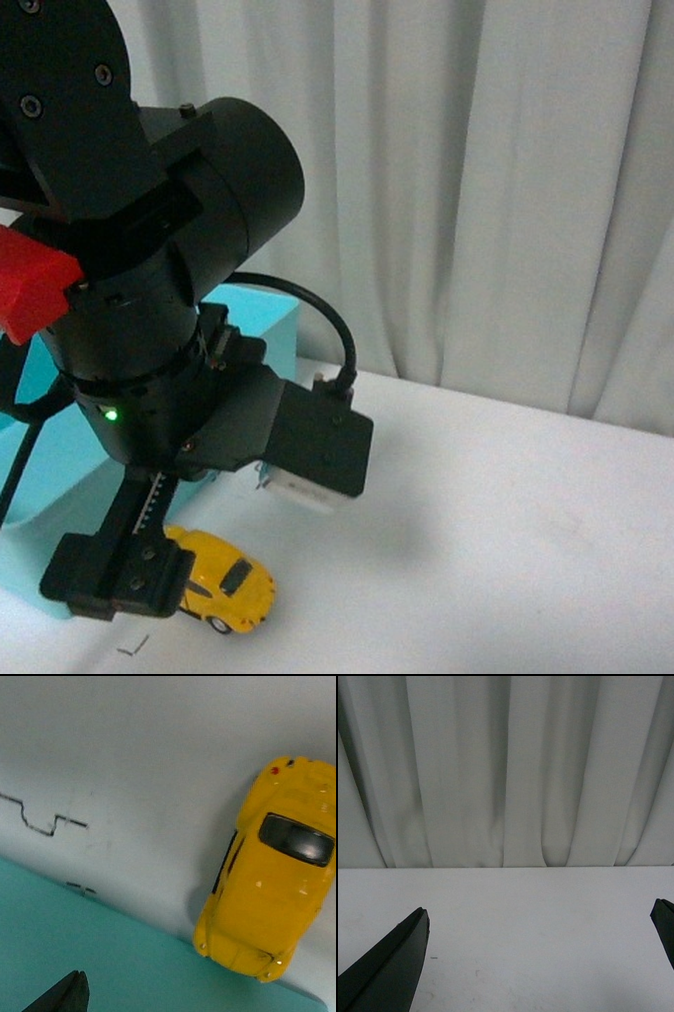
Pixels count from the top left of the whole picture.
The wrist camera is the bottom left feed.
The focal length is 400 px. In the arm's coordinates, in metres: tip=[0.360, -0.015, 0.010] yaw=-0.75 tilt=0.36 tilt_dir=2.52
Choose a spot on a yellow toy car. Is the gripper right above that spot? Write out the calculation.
Yellow toy car: pixel (284, 871)
Where the gripper would land: (277, 880)
Offset right in the image ≈ 0.002 m
Offset up in the image ≈ 0.003 m
Image right, in the arm's axes = (cos(yaw), sin(yaw)) = (cos(-0.75), sin(-0.75)) = (0.732, -0.682)
Image up, in the arm's axes = (-sin(yaw), cos(yaw)) = (0.682, 0.732)
Move = offset right · image right + offset up · image up = 0.002 · (0.732, -0.682) + 0.003 · (0.682, 0.732) = (0.004, 0.001) m
Target = tip + move = (0.360, -0.015) + (0.004, 0.001) = (0.364, -0.014) m
Length of the move = √(0.004² + 0.001²) = 0.004 m
Lined up (within 0.02 m)? 0.004 < 0.02, so yes
